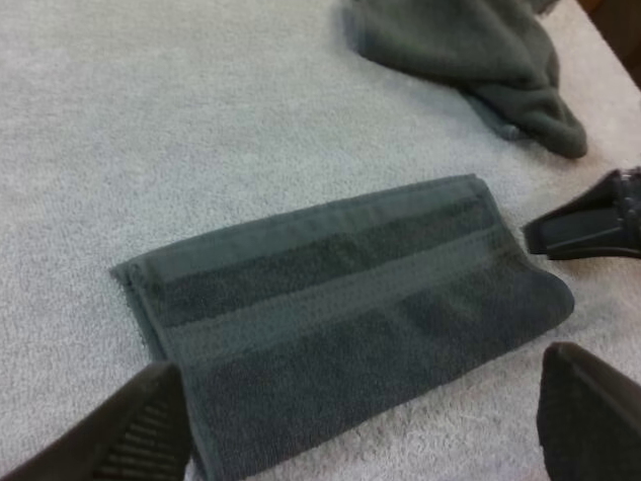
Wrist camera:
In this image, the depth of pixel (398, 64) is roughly 51.9 cm.
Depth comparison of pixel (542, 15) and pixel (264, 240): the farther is pixel (542, 15).
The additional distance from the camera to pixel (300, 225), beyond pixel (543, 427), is 30.5 cm.
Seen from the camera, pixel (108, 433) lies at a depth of 7.6 cm.
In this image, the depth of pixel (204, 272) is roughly 35.9 cm.
